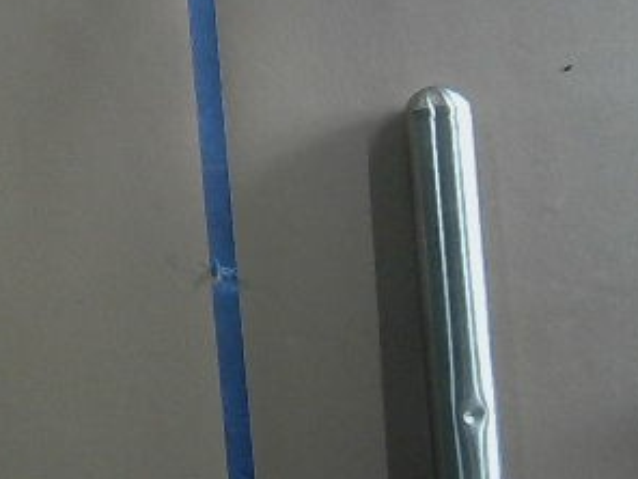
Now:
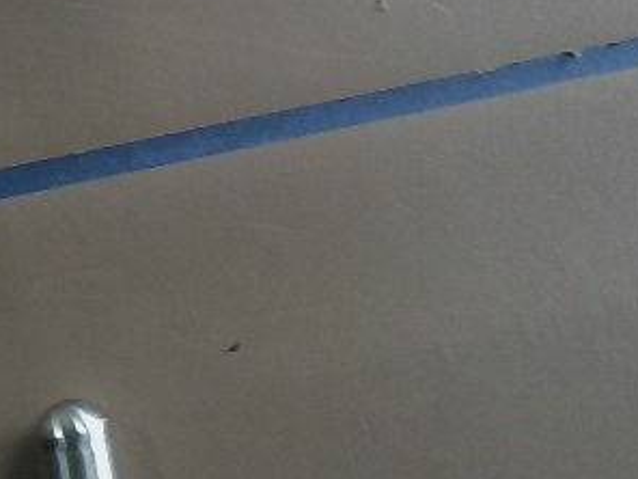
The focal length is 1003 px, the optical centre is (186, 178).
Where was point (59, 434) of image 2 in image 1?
[430, 106]
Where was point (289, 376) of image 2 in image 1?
[611, 97]
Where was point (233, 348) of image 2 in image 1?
[567, 67]
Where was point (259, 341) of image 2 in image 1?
[590, 65]
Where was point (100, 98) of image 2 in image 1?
out of view
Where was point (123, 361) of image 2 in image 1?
[475, 66]
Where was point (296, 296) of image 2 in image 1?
[625, 31]
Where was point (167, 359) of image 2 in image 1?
[511, 69]
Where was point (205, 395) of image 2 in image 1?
[540, 103]
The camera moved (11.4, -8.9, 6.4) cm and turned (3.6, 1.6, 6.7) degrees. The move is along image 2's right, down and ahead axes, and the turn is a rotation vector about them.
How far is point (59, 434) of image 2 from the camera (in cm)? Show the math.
Match in image 1: (430, 106)
Lens distortion: small
Corrected for the turn = (430, 106) rotated by (-3.6, -1.6, -6.7) degrees = (394, 143)
Disparity in x = 394 - 59 = 335 px
Pixels from centre = 394 - 186 = 208 px
Depth = (focal length * move right - pixels from centre * move ahead) / disparity = (1003 * 11.4 - 208 * 6.4) / 335 = (11434.2 - 1331.2) / 335 = 10103 / 335 = 30.2 cm
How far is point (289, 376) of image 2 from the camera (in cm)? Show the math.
Match in image 1: (611, 97)
Lens distortion: small
Corrected for the turn = (611, 97) rotated by (-3.6, -1.6, -6.7) degrees = (568, 114)
Disparity in x = 568 - 289 = 279 px
Pixels from centre = 568 - 186 = 382 px
Depth = (focal length * move right - pixels from centre * move ahead) / disparity = (1003 * 11.4 - 382 * 6.4) / 279 = (11434.2 - 2444.8) / 279 = 8989.4 / 279 = 32.2 cm
